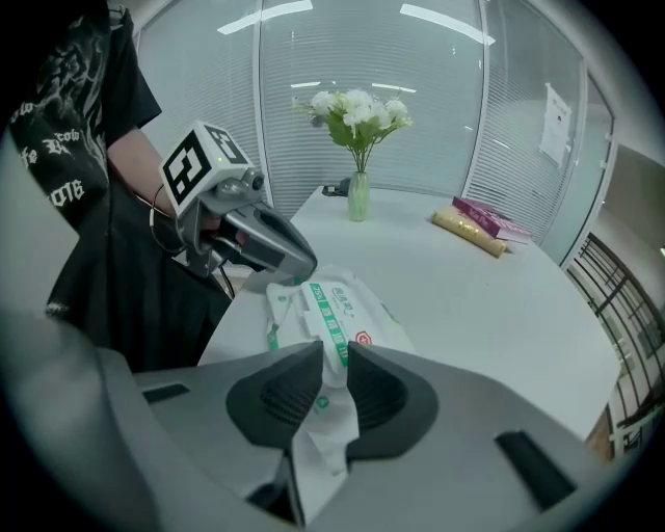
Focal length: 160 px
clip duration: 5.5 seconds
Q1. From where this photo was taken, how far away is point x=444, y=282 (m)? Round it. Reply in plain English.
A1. Relative to the camera, point x=444, y=282 sits at a depth of 0.24 m.

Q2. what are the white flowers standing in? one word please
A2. vase

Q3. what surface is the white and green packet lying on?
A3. a white table

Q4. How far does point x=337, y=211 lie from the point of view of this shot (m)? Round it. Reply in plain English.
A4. From where the picture was taken, point x=337, y=211 is about 0.48 m away.

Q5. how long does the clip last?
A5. the clip lasts 5.5 seconds.

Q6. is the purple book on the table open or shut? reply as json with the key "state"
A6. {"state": "shut"}

